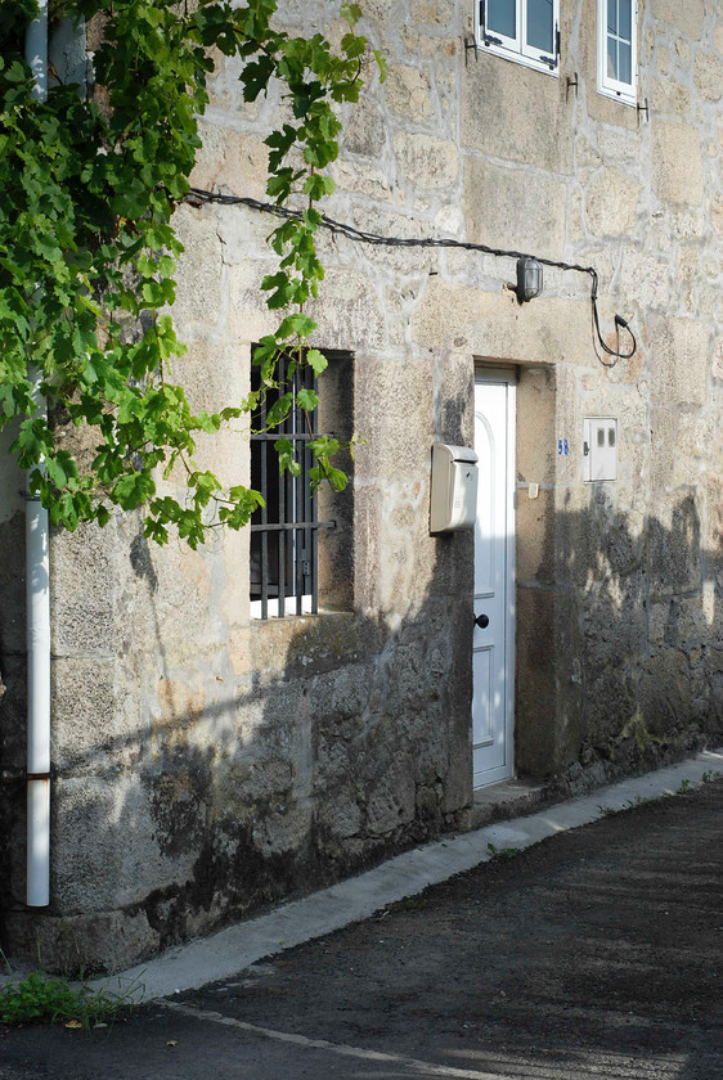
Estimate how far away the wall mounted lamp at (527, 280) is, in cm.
710.9
